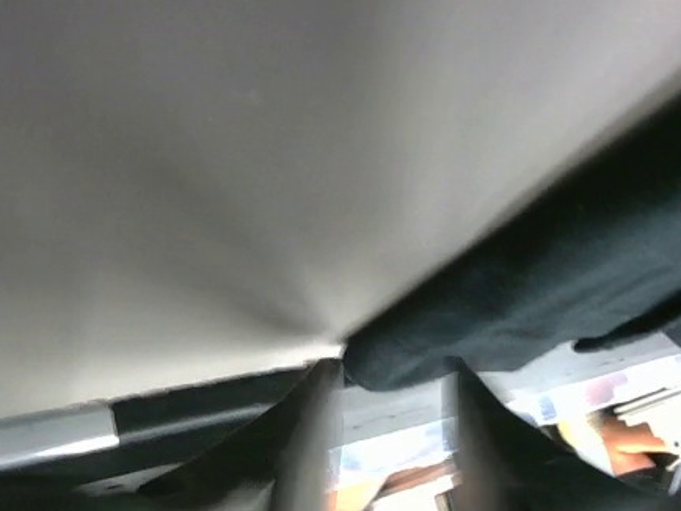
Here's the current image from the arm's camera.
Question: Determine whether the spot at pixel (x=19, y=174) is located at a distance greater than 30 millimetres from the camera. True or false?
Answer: true

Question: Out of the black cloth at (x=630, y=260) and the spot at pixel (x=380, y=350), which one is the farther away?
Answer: The spot at pixel (x=380, y=350) is further away.

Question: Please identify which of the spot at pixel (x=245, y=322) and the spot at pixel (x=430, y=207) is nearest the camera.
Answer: the spot at pixel (x=430, y=207)

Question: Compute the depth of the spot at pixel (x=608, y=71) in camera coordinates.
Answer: Roughly 76 millimetres from the viewpoint.

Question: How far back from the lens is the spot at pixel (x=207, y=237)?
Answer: Close to 87 millimetres.

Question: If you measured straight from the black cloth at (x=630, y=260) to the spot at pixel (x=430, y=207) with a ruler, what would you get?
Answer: Close to 40 millimetres.

